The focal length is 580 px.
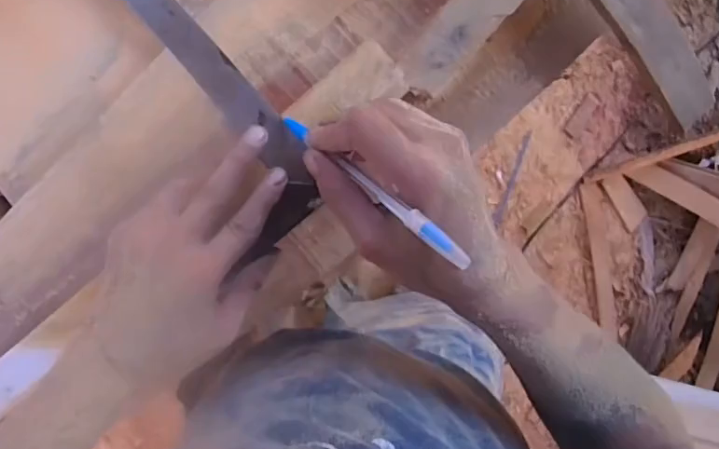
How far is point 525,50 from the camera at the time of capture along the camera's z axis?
43.2cm

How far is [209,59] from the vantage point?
342 millimetres

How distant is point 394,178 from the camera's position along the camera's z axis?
29.0cm

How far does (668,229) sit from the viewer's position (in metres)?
1.266

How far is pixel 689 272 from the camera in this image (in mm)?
1236

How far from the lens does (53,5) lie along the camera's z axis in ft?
1.509

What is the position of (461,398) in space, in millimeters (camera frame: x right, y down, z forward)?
(79, 125, 404)

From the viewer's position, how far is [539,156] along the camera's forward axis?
1.295m

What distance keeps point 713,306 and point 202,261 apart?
4.595ft

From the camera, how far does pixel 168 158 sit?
44.6cm

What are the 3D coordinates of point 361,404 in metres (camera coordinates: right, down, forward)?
(0.005, 0.114, 0.355)

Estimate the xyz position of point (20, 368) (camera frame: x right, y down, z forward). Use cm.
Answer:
(-26.1, 12.0, 38.7)

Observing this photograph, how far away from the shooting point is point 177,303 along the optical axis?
1.091 feet
